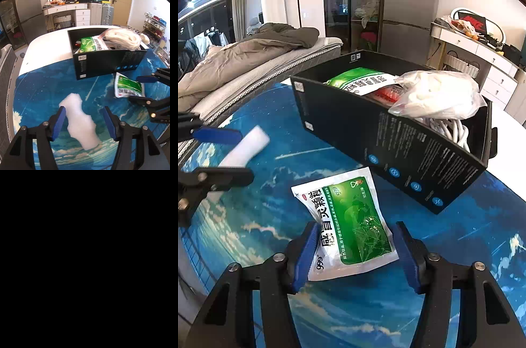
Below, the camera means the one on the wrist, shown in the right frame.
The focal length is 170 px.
Of the black box seen at (401, 144) and the foam seen at (246, 155), the one farther from the camera is the foam.
The estimated depth of the spot at pixel (284, 207) from the camera is 0.133 m.
The distance separating the foam seen at (246, 155) and the black box seen at (401, 144) is roughly 0.154 m.
The z-distance from the camera to the spot at pixel (375, 174) is 0.151 m.
The distance between the lens and the spot at pixel (494, 163) is 0.164 m.
